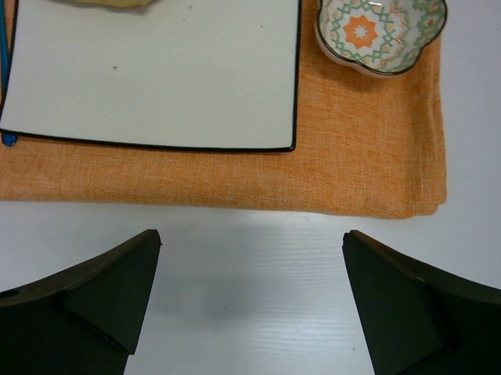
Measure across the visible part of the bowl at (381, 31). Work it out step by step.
Actual size ≈ 9.1 cm
Opposite edges: (317, 37), (436, 37)
Apparent size = 436 − 317 = 119 px
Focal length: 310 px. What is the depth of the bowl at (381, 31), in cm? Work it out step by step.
Depth = focal length × actual size ÷ apparent size = 310 × 9.1 ÷ 119 = 23.7 cm
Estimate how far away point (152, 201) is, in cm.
23.4
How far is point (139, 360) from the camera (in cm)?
24.8
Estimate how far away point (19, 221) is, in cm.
24.4
